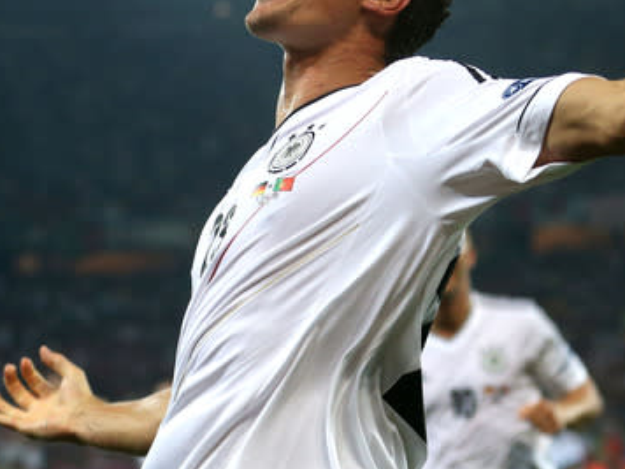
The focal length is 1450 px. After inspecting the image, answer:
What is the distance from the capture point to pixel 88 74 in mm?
44730

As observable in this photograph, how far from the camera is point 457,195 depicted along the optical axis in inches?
99.3

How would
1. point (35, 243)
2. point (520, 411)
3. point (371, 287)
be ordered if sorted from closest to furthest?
point (371, 287) < point (520, 411) < point (35, 243)

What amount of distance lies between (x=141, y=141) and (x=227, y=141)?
2681 mm

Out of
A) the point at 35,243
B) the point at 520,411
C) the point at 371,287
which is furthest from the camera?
the point at 35,243

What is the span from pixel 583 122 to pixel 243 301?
2.47 feet

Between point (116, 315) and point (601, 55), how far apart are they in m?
16.9

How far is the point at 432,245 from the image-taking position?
2.59 m

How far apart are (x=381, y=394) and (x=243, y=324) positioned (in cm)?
29

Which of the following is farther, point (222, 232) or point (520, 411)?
point (520, 411)

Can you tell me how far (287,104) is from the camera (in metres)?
3.09

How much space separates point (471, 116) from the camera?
8.04 feet

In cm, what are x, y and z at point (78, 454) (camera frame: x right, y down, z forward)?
(-567, 531, 3543)

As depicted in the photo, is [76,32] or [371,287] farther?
[76,32]

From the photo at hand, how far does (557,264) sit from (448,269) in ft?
141

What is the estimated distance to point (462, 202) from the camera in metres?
2.52

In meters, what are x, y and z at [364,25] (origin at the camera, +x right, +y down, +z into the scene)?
(0.11, -0.43, 3.00)

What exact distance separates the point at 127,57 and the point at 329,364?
42616 mm

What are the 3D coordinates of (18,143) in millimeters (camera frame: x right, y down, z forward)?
(-8824, -2741, 44115)

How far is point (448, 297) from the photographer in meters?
7.37

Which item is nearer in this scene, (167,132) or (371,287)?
(371,287)

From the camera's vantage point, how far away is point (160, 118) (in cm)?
4579

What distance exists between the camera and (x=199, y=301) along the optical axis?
2822 millimetres
